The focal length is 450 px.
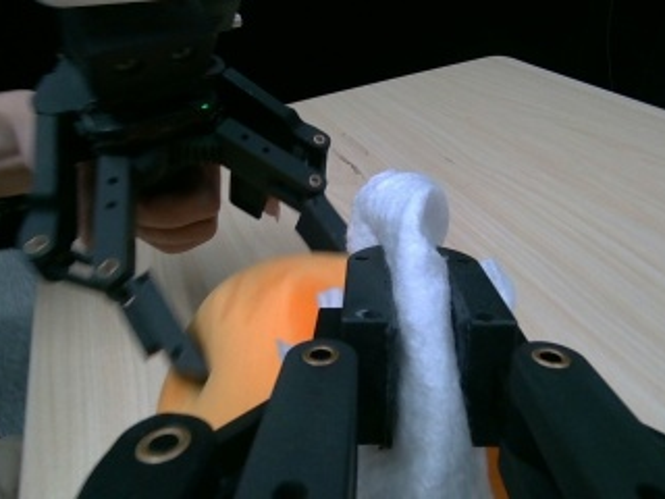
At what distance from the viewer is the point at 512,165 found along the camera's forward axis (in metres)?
0.399

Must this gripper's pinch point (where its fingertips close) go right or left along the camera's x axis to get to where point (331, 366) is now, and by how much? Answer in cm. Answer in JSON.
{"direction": "left", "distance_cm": 1.7}

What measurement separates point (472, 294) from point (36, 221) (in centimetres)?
14.2

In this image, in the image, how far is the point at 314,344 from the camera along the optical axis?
7.2cm

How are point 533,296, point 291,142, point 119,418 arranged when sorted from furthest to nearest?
point 533,296, point 119,418, point 291,142

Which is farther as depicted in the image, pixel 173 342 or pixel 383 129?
pixel 383 129

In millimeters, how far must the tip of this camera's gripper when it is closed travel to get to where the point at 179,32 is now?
117

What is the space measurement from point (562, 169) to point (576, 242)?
10.6 cm

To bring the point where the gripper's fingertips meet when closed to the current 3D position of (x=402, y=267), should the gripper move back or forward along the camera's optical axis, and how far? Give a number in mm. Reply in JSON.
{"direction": "back", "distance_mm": 18}

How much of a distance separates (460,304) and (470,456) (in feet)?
0.085

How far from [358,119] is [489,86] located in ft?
0.609

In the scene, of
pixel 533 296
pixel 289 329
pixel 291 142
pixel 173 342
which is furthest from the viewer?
pixel 533 296

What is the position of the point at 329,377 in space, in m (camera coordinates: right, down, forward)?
(0.000, 0.018, 0.063)

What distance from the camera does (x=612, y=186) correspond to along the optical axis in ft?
1.171

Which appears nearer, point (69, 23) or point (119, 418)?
point (69, 23)

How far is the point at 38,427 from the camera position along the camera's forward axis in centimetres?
23.9

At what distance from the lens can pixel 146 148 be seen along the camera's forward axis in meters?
0.180

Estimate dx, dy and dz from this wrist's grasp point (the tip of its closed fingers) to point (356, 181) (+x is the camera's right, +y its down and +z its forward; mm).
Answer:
(5, -66, 289)

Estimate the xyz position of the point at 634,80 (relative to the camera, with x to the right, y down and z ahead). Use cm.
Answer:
(97.8, -54.8, 138.5)

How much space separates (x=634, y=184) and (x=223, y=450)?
404 millimetres

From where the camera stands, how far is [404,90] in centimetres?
56.9

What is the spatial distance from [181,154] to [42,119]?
1.89 inches

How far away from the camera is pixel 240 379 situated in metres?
0.130

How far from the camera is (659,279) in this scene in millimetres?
269

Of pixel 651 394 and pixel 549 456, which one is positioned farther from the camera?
pixel 651 394

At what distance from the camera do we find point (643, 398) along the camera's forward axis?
0.689 ft

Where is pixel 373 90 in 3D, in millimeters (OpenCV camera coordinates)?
(53, -205, 578)
